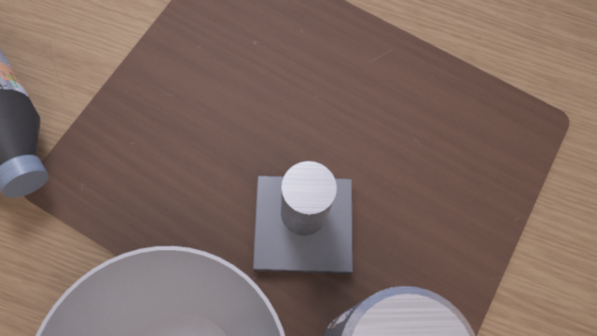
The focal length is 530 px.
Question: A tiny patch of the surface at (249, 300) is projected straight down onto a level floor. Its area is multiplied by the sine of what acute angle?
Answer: about 20°

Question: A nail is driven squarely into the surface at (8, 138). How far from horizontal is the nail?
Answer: about 52°

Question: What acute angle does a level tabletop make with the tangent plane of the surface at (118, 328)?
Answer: about 54°

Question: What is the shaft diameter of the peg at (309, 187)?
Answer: about 0.033 m

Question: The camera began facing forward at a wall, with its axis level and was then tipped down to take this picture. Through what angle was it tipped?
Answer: about 71°

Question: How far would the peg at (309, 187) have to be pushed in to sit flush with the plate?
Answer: about 0.061 m

